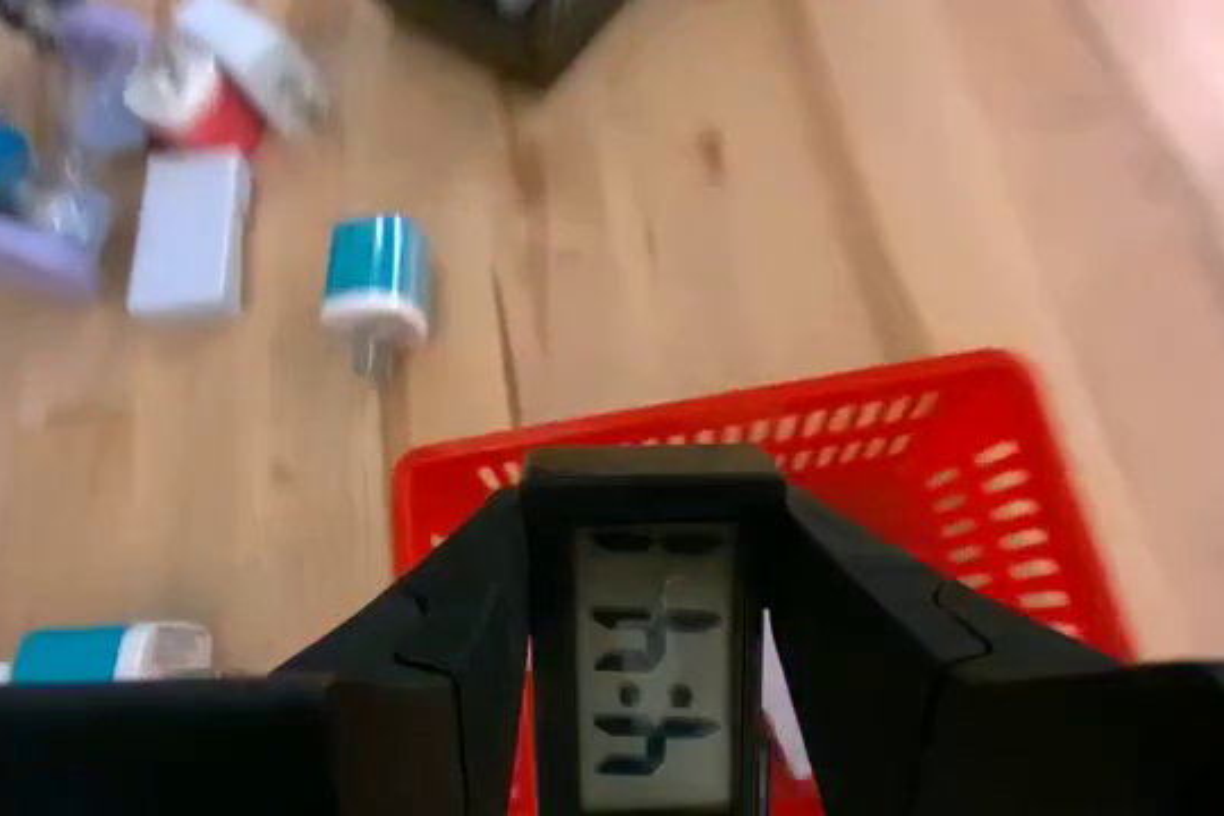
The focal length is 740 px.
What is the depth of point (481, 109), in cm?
28.1
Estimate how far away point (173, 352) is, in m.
0.262
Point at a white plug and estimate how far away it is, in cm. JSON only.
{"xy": [259, 53], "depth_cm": 25.5}
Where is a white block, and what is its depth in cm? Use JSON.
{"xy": [198, 182], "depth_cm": 26.5}
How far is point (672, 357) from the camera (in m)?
0.242
